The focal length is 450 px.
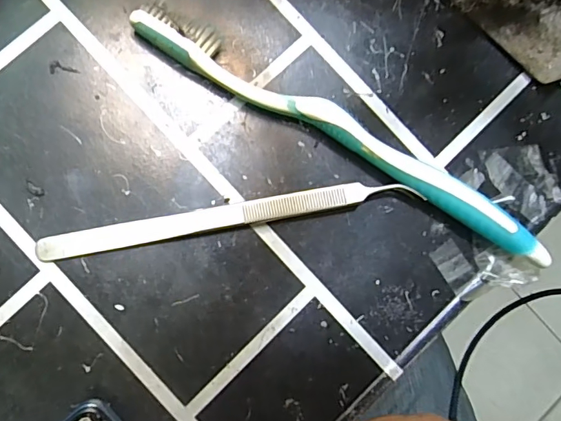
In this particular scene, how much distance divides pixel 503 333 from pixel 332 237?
102.9 centimetres

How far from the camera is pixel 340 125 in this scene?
17.6cm

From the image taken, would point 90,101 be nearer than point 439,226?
Yes

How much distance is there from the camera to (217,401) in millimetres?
177

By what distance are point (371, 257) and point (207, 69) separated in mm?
100

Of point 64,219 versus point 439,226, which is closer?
point 64,219

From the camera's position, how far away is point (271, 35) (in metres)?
0.184

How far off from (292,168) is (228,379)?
0.284 feet

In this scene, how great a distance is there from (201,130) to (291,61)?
0.047m

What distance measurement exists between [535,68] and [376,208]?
91mm

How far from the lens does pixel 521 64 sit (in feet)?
0.666

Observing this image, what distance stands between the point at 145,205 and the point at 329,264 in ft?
0.254

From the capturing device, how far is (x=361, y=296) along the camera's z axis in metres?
0.189

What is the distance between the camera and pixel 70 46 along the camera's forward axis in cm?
16.8

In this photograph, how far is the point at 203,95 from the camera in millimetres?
178

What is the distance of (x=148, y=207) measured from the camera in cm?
17.3

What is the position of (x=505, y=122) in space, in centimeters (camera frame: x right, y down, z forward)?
(9.5, -3.8, 20.4)

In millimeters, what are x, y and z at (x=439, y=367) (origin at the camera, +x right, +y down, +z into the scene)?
(145, 144, 450)

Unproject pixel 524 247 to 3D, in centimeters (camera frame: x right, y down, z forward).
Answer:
(9.3, 1.4, 18.8)

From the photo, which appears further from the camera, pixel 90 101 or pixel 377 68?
pixel 377 68

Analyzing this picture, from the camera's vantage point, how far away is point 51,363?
164 mm
